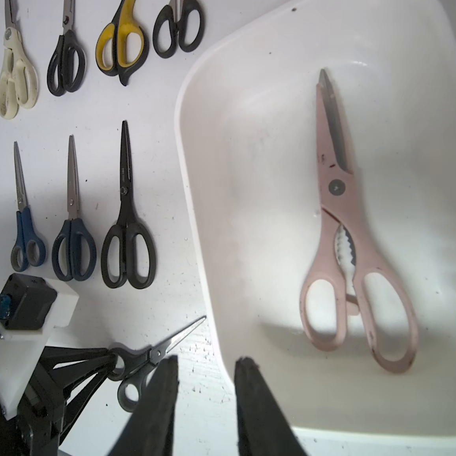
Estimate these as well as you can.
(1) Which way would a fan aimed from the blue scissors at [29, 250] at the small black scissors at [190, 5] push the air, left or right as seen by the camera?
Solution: right
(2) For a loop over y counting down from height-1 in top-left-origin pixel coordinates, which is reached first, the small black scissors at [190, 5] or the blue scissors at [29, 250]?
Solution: the blue scissors
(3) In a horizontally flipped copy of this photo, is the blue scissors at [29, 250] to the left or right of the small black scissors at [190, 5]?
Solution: right
